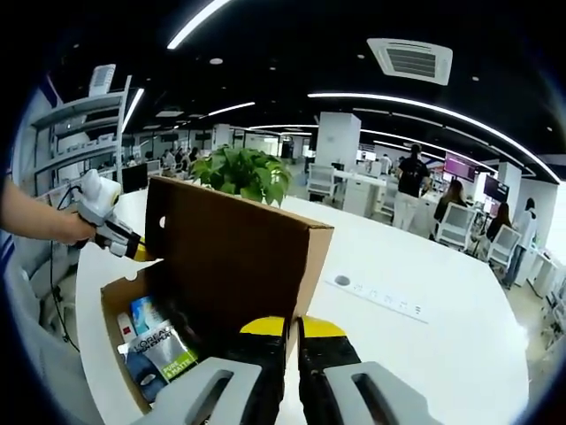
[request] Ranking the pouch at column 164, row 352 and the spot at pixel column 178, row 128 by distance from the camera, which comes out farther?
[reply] spot at pixel column 178, row 128
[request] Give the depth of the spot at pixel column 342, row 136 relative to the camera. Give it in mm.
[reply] 4830
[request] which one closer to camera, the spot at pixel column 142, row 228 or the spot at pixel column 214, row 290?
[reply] spot at pixel column 214, row 290
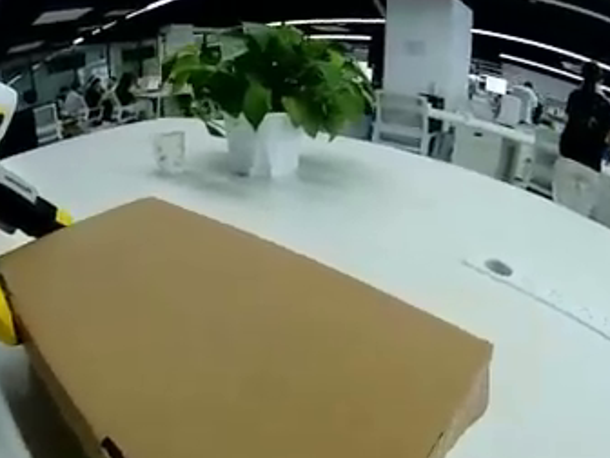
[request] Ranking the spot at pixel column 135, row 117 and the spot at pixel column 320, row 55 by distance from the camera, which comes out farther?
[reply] spot at pixel column 135, row 117
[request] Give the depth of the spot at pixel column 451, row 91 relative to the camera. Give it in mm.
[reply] 4892
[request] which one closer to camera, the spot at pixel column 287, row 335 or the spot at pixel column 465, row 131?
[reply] spot at pixel column 287, row 335
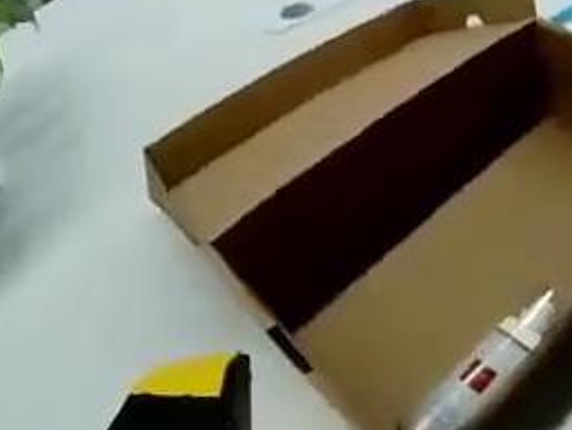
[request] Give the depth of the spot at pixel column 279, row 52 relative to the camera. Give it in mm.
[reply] 502
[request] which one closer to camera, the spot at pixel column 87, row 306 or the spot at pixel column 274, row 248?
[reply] spot at pixel column 274, row 248
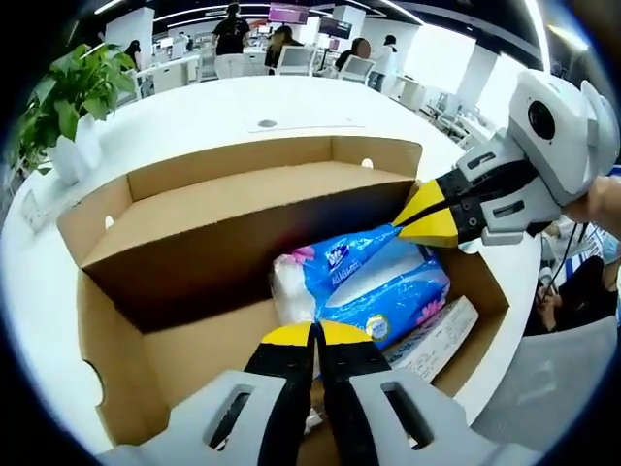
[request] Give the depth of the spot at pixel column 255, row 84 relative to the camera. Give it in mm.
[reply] 579
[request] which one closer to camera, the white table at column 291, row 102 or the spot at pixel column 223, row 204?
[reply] spot at pixel column 223, row 204
